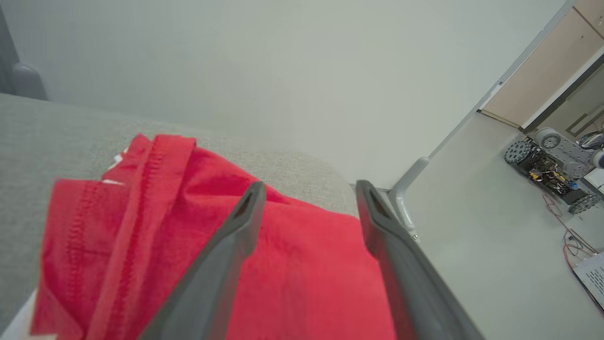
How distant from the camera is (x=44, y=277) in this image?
3.45 inches

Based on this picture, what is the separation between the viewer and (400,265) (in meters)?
0.07

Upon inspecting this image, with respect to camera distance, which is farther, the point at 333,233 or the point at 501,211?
the point at 501,211

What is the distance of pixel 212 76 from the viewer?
1.494 ft

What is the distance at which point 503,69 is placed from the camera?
52.7 centimetres

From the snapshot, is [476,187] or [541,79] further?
[541,79]

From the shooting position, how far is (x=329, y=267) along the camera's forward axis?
0.15m

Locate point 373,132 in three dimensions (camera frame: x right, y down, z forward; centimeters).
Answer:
(18.9, -9.6, 61.0)

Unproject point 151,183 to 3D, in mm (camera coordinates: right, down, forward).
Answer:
(-68, 7, 105)

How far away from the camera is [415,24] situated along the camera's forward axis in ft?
1.43

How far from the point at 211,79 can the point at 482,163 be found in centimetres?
183.0

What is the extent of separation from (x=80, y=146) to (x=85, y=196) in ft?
0.33

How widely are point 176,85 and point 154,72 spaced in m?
0.04

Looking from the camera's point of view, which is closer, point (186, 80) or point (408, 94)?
point (186, 80)

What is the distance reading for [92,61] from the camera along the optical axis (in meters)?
0.40

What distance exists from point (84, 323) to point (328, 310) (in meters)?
0.11

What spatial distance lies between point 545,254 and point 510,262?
13.21 inches

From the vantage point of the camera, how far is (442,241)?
88.8cm

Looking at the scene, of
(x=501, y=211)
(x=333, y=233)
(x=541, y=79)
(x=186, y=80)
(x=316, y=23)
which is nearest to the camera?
(x=333, y=233)

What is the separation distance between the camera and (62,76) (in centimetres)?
41.3

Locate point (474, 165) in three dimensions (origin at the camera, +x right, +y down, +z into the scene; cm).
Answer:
(113.8, -2.4, 150.5)

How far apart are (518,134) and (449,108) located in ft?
9.62

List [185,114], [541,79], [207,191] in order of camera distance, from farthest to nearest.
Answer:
[541,79]
[185,114]
[207,191]
